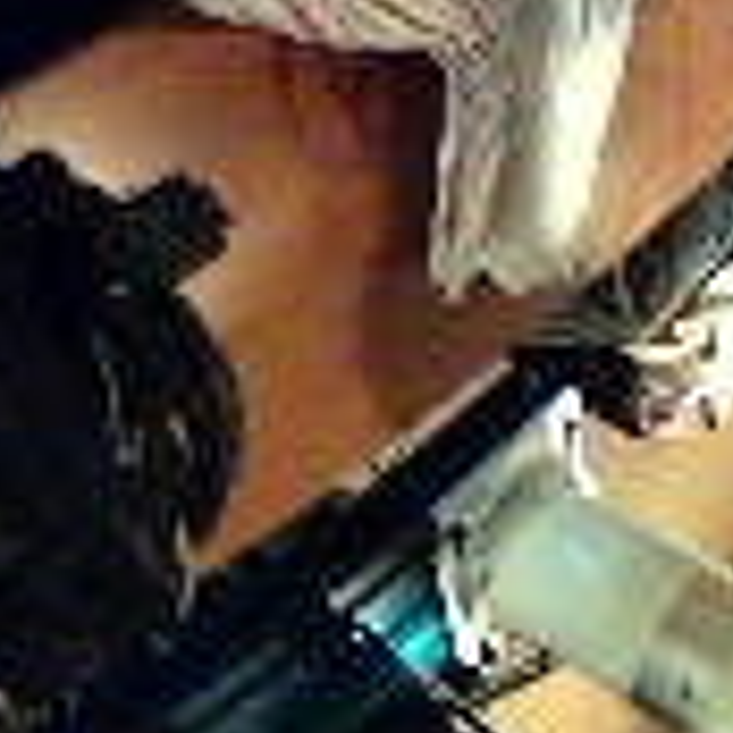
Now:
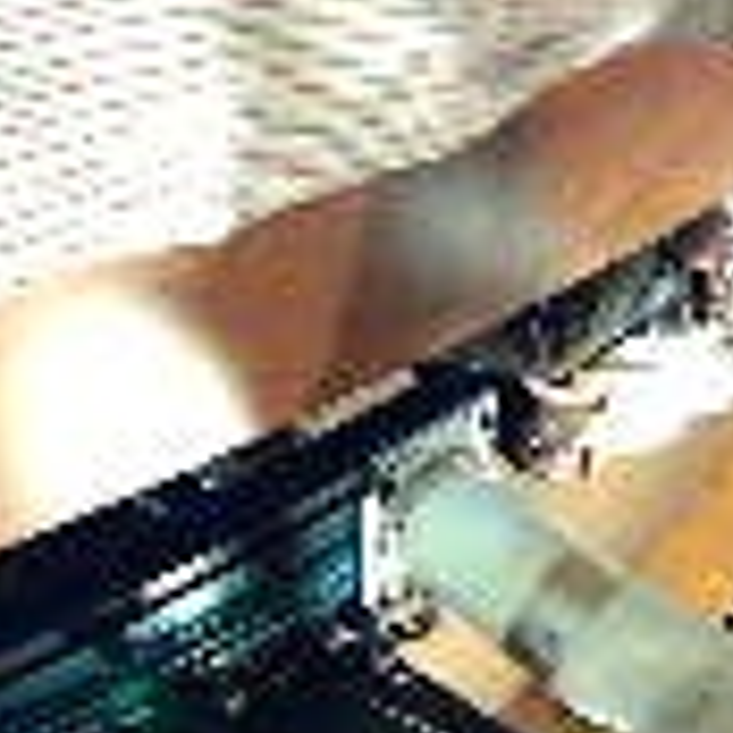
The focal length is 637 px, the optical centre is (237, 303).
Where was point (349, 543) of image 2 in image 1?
[424, 607]
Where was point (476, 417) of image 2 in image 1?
[555, 423]
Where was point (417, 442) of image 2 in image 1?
[481, 475]
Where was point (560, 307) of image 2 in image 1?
[637, 263]
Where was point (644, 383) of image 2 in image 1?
out of view
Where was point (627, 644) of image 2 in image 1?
out of view
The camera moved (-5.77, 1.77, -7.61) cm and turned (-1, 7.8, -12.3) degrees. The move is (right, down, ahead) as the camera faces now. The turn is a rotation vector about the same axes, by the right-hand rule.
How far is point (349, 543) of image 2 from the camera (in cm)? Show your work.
Same point in image 1: (424, 607)
Lens distortion: too large to triangulate
Estimated depth ≈ 44.9 cm
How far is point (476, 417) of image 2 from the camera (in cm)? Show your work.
Same point in image 1: (555, 423)
Lens distortion: too large to triangulate
Estimated depth ≈ 46.3 cm
